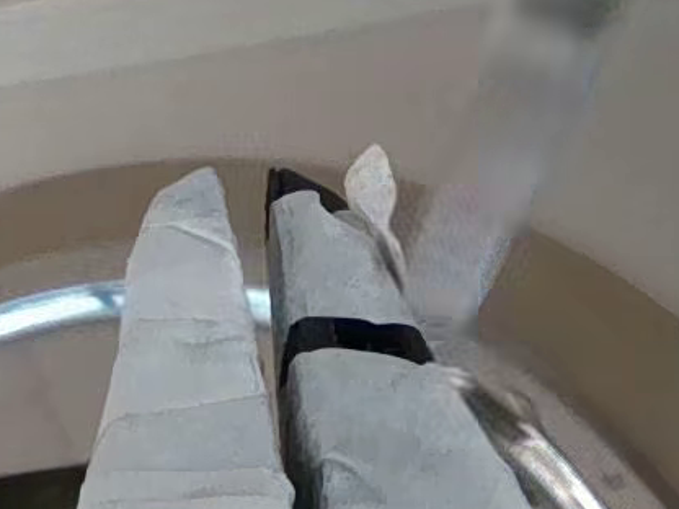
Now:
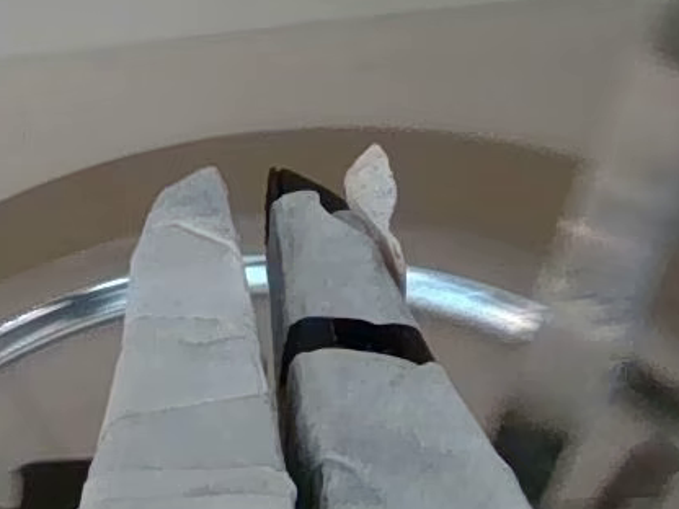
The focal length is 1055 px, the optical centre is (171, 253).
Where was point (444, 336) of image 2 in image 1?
hidden
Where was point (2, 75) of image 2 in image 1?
out of view
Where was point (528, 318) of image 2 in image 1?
hidden
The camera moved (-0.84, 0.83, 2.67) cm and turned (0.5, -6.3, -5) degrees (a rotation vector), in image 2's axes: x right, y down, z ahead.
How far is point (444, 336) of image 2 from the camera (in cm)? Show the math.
Same point in image 1: hidden, so can't triangulate
Estimated depth ≈ 21.1 cm
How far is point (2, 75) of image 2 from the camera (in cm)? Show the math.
Same point in image 1: out of view, so can't triangulate
Estimated depth ≈ 27.9 cm
